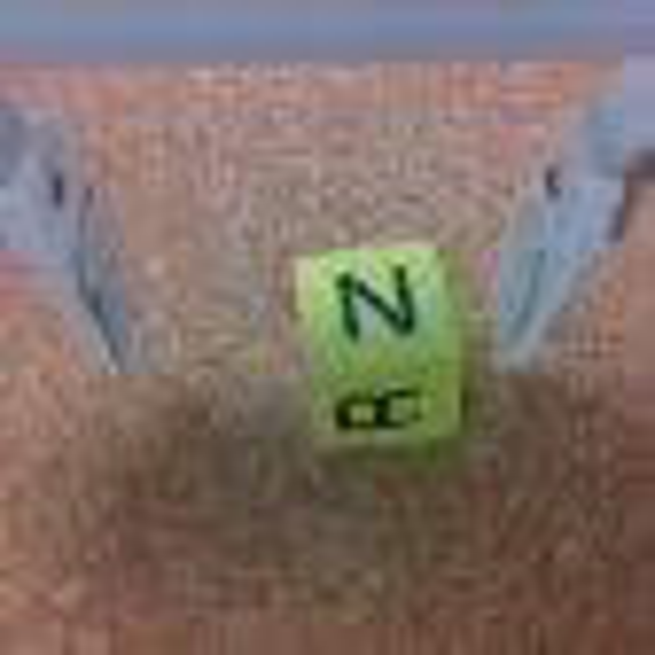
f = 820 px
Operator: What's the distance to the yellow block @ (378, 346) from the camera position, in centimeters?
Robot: 17.0cm
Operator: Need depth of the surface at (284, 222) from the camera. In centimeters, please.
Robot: 24.2cm
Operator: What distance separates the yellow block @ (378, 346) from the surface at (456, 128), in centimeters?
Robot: 11.8cm
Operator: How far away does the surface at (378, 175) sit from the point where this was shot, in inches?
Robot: 9.9in
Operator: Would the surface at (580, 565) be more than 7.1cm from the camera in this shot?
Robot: yes
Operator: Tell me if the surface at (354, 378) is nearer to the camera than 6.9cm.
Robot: no
